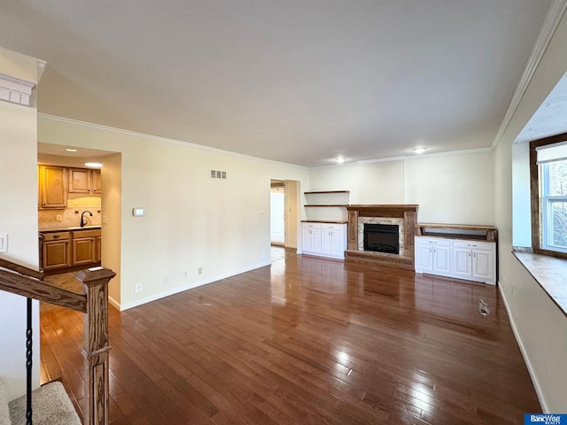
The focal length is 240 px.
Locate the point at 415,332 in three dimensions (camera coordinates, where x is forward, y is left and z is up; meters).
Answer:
(2.85, -1.55, -1.41)

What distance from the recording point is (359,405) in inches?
72.3

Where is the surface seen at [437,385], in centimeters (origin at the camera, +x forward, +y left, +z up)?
(203, -128, -145)

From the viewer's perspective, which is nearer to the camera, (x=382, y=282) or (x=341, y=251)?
(x=382, y=282)

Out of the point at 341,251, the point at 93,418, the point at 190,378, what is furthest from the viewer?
the point at 341,251

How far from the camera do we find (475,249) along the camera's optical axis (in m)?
4.57

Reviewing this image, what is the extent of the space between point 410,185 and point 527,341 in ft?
13.4

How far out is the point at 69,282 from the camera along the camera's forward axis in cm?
475

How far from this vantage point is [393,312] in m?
3.39

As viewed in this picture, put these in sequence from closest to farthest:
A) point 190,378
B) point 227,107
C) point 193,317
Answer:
point 190,378 < point 227,107 < point 193,317

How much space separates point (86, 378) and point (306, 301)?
9.63 feet

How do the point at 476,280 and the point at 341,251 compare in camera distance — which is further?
the point at 341,251

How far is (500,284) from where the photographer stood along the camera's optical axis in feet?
13.6

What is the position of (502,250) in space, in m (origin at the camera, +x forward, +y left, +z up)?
(3.83, -3.46, -0.59)

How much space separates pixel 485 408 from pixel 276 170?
5.46 meters

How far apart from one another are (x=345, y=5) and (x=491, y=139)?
4.41 m

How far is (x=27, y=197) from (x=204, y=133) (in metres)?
2.29

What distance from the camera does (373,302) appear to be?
147 inches

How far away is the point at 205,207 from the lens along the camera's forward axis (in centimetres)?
464

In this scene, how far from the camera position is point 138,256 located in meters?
3.72

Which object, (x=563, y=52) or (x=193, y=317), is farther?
(x=193, y=317)

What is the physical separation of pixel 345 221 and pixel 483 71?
506 cm

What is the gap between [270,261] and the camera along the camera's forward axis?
6.25 meters
